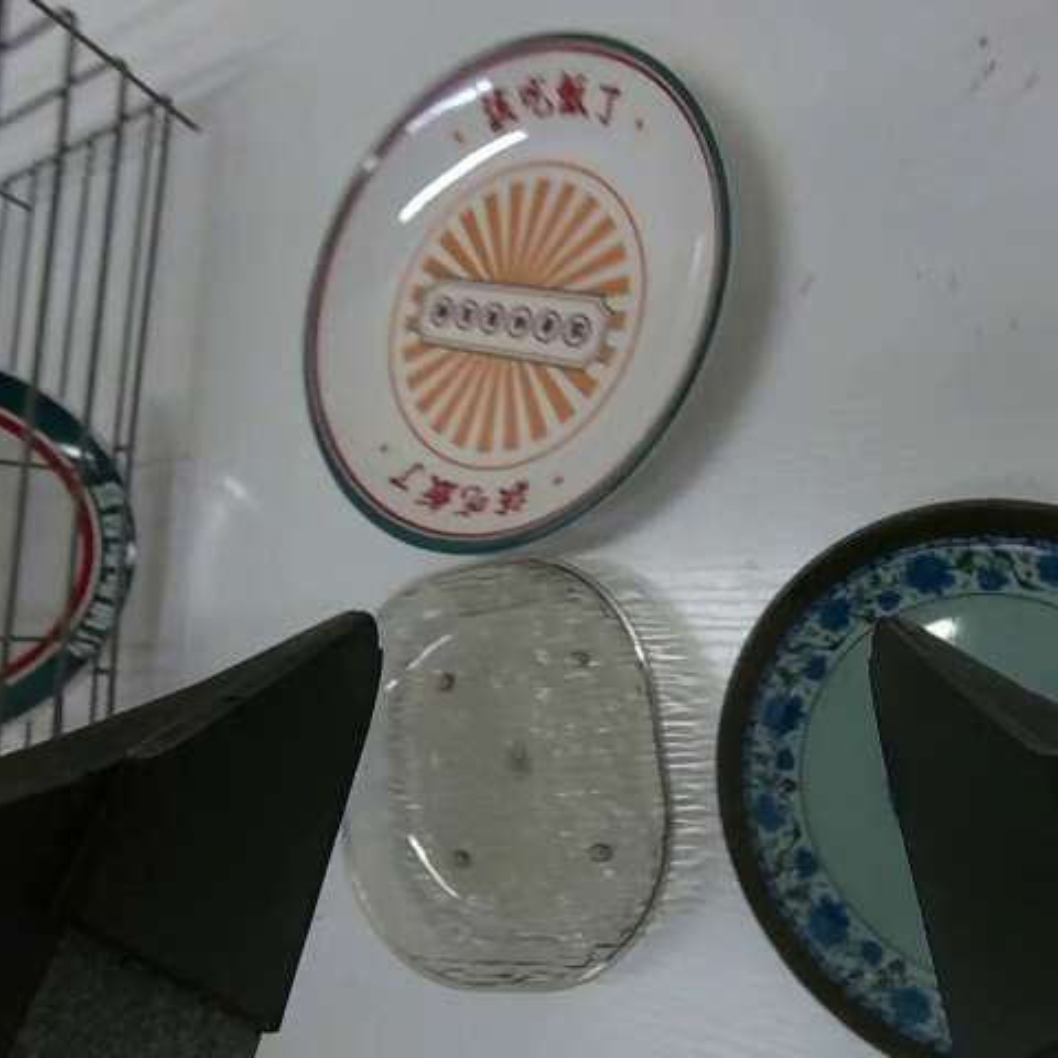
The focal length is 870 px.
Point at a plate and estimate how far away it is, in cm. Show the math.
Position in the image: (525, 263)
Opposite edges: (417, 542), (616, 43)
Size in the image = √((616 - 417)² + (542 - 43)²) = 537 px
Physical size ≈ 19.6 cm
Depth = focal length × physical size / size in the image = 870 × 19.6 / 537 = 31.8 cm
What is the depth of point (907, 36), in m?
0.28
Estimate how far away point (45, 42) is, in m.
0.58
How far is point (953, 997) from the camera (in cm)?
10.7
